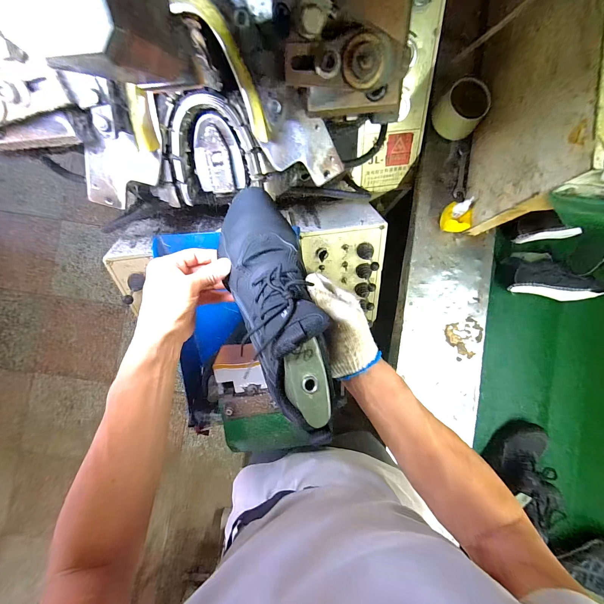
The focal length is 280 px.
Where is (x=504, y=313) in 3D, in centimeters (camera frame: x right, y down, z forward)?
(59.8, 3.4, 82.9)

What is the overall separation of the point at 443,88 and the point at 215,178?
717 mm

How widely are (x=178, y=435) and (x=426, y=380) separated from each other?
1.24m

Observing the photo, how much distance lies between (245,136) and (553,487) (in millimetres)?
1113

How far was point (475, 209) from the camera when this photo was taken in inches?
28.30

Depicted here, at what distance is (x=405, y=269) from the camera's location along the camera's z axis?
79.4cm

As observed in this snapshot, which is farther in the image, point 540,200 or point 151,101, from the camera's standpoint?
point 540,200

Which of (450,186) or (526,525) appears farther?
(450,186)

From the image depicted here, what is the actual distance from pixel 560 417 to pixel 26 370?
2191mm

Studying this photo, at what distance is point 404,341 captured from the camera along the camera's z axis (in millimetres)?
765

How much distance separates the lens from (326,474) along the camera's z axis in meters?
0.44

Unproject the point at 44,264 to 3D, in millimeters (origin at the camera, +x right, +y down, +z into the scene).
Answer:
(-1305, -189, 1422)

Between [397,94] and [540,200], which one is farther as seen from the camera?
[540,200]

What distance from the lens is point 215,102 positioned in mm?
350

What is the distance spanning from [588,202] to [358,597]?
0.71m

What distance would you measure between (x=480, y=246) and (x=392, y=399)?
2.098ft

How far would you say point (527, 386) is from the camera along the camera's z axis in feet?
2.74

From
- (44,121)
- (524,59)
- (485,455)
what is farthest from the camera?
(485,455)

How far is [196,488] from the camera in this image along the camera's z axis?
139.5 cm

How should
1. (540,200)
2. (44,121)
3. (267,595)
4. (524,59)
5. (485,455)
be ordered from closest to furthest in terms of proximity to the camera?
1. (267,595)
2. (44,121)
3. (540,200)
4. (524,59)
5. (485,455)

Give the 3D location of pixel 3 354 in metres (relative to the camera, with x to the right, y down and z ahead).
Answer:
(-1.467, 0.259, 1.380)

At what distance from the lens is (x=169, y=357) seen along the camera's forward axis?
1.075 feet

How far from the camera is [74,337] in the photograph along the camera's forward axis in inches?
55.68
